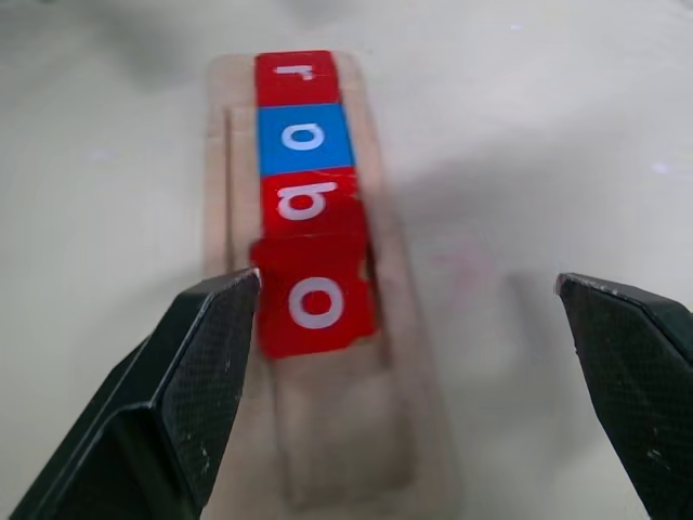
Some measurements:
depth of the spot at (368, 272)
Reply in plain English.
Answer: The scene depth at the spot at (368, 272) is 0.129 m.
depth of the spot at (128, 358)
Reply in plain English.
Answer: The scene depth at the spot at (128, 358) is 0.064 m.
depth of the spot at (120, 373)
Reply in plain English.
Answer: The scene depth at the spot at (120, 373) is 0.062 m.
